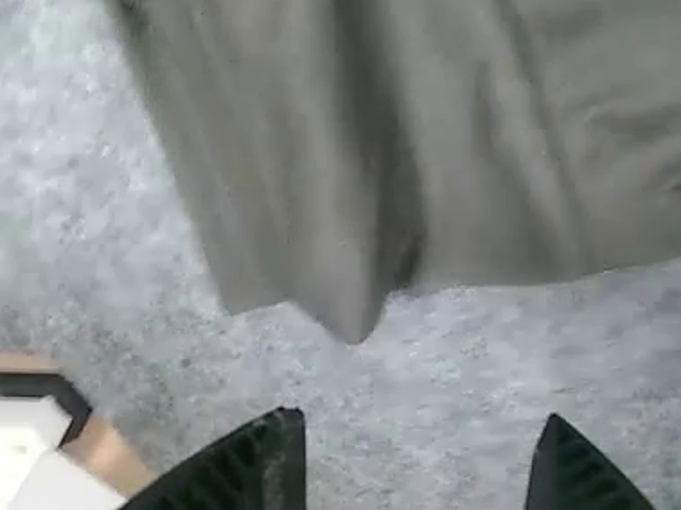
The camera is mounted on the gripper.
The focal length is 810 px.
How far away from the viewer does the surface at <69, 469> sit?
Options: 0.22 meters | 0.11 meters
0.22 meters
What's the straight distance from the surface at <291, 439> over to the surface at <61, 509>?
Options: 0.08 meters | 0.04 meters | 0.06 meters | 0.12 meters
0.12 meters
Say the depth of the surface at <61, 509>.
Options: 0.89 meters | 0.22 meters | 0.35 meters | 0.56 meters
0.22 meters
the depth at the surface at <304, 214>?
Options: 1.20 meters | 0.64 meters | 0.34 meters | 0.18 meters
0.18 meters
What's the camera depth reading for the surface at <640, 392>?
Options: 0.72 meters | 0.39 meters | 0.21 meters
0.21 meters
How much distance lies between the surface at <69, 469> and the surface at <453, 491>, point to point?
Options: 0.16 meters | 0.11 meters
0.11 meters
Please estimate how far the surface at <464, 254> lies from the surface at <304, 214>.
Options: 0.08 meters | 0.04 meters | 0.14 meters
0.04 meters
